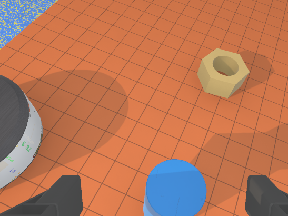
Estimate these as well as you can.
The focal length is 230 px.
Measured from the fingertips in the gripper frame, the nut at (224, 66) lies 5.9 centimetres right, 6.5 centimetres up and 12.5 centimetres forward.
